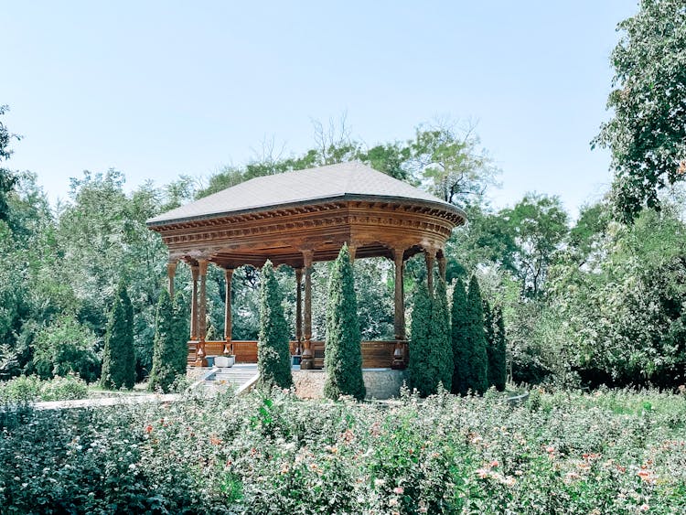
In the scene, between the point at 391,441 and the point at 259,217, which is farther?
the point at 259,217

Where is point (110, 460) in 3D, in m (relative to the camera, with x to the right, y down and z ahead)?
(-1.91, 1.67, 5.83)

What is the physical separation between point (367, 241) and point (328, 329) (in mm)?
2369

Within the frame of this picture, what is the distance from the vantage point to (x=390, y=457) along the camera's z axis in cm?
589

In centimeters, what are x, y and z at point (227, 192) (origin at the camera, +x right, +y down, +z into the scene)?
(-335, -188, 2050)

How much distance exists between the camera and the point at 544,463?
636 centimetres

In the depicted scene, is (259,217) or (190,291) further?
(190,291)

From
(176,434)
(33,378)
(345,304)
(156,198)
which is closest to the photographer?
(176,434)

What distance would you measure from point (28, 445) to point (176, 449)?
4.49 ft

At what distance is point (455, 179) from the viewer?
35062mm

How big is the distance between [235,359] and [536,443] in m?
13.0

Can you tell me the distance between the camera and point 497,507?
5129 mm

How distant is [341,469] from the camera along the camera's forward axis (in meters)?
5.84

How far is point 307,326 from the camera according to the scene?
55.1 ft

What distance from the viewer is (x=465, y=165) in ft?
114

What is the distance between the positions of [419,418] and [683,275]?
14.2 m

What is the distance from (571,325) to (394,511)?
18.2m

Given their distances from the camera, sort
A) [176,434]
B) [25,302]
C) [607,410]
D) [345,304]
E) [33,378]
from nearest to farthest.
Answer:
[176,434], [607,410], [345,304], [33,378], [25,302]

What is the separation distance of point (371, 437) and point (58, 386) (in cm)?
1050

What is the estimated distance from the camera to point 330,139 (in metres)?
36.8

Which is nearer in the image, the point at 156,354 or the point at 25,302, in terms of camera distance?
the point at 156,354

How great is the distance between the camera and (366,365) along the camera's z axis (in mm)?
16531

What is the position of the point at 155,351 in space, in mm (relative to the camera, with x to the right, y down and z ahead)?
(-4314, 2173, 16344)
